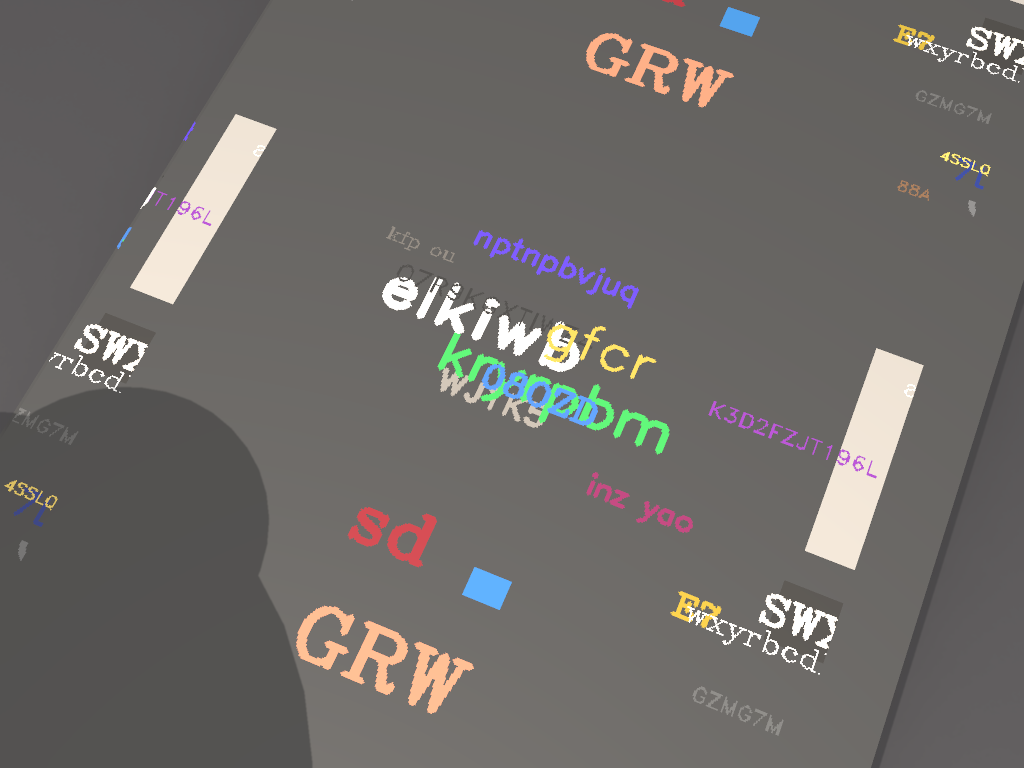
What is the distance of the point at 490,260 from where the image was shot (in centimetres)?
25.9

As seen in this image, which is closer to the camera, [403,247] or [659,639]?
[659,639]

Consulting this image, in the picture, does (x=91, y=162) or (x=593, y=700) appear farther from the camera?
(x=91, y=162)

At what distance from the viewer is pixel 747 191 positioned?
266 mm

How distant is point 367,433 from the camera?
245 mm

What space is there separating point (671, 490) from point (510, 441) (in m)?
0.027

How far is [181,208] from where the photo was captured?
263mm

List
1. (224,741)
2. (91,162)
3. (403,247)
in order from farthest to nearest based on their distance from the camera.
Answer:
(91,162)
(403,247)
(224,741)

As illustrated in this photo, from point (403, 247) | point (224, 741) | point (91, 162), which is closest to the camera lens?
point (224, 741)

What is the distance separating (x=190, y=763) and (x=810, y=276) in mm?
127

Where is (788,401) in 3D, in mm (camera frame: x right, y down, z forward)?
(45, 3, 248)

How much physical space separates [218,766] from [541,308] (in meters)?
0.089

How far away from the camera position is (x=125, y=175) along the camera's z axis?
0.280m

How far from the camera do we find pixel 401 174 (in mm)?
266

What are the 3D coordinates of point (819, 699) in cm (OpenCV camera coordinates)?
(4.6, 4.7, 22.7)

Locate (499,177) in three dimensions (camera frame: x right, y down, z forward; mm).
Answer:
(-2, -36, 266)

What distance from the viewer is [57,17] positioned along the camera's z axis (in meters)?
0.295

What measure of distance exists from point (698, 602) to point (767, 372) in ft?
0.136

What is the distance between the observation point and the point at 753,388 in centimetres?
24.9

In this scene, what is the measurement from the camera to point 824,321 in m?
0.255

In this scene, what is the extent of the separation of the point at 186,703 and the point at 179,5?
14.1cm

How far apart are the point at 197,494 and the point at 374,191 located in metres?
0.062

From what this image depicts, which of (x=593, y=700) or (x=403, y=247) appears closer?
(x=593, y=700)
